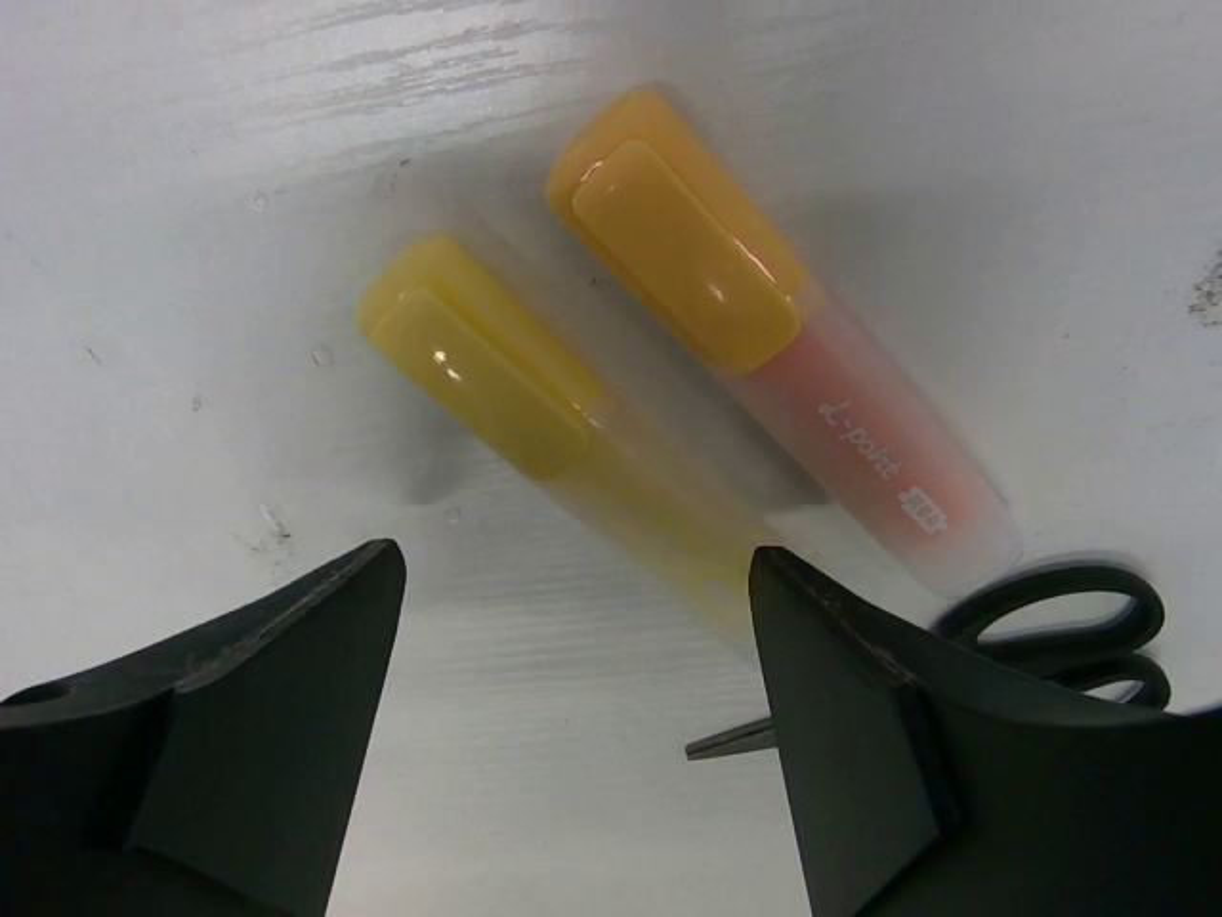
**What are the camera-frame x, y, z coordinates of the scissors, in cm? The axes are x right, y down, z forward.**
(11.3, 4.4, 17.4)

